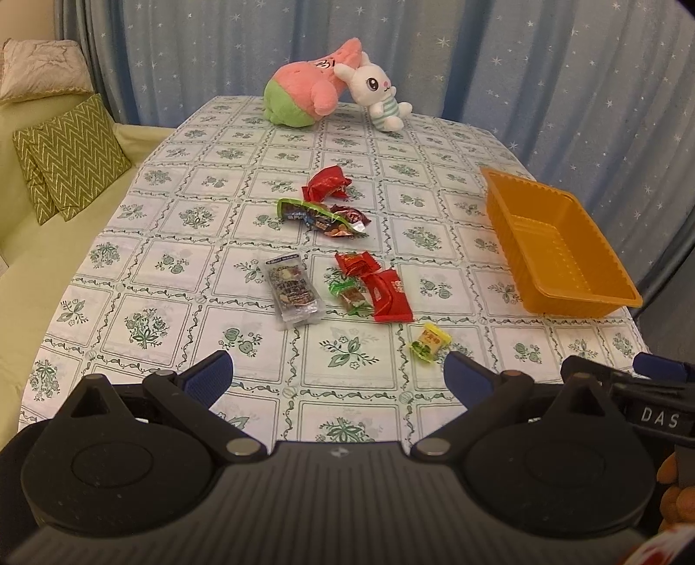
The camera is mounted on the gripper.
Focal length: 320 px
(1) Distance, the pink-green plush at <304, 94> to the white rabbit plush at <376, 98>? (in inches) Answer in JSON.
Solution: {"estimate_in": 6.0}
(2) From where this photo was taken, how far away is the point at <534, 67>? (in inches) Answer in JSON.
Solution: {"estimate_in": 26.7}
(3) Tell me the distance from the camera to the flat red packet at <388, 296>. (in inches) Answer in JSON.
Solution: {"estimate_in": 12.5}
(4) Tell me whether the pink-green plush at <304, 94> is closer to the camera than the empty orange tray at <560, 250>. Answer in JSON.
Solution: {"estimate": false}
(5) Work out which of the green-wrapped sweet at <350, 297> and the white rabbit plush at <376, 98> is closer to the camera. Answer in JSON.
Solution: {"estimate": "green-wrapped sweet"}
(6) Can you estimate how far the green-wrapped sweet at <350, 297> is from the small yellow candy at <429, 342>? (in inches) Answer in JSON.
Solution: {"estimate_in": 3.5}
